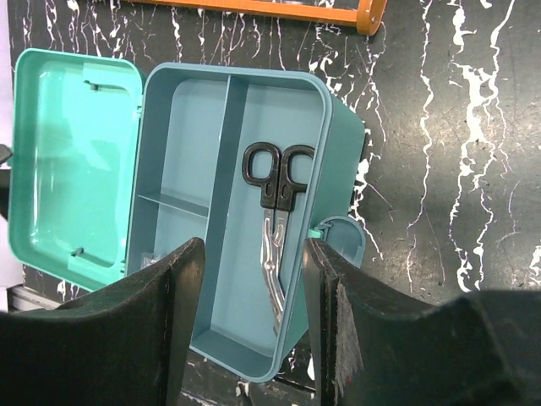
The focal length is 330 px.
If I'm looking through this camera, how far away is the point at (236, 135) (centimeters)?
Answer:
25.3 cm
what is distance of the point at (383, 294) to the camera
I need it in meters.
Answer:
0.081 m
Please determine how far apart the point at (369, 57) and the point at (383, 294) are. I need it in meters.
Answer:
0.280 m
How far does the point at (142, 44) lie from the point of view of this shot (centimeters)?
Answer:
42.8 cm
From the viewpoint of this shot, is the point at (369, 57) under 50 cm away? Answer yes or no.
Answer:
Yes
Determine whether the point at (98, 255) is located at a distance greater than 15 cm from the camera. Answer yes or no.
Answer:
Yes
